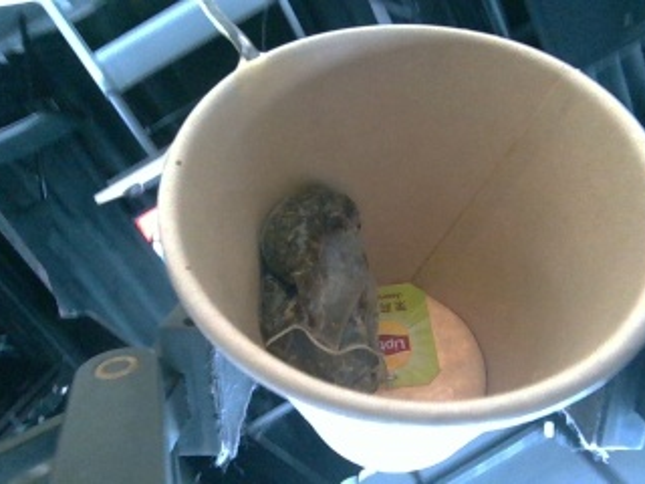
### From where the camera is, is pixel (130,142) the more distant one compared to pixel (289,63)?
yep

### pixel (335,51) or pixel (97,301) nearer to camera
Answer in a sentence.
Between pixel (335,51) and pixel (97,301), the lens is nearest to pixel (335,51).

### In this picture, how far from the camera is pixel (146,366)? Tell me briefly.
The picture puts pixel (146,366) at a depth of 6.9 cm.

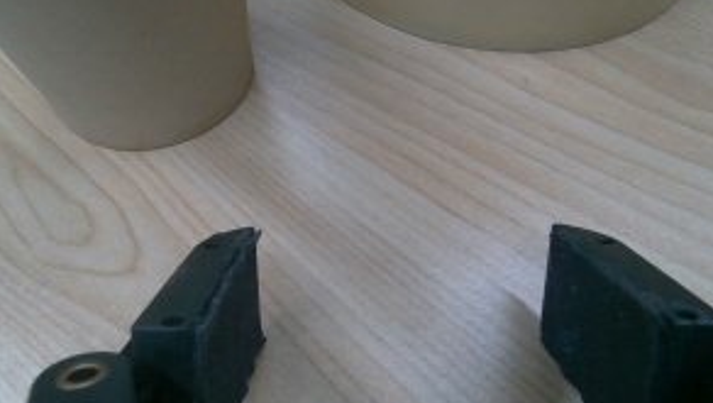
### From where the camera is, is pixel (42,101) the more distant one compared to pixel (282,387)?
yep

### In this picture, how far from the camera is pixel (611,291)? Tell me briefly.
The picture puts pixel (611,291) at a depth of 7.1 cm.

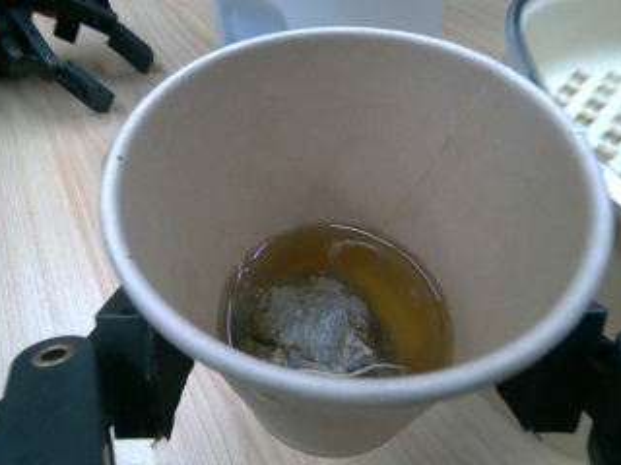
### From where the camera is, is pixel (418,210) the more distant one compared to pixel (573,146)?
yep

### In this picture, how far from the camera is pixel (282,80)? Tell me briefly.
The picture puts pixel (282,80) at a depth of 9.1 cm.

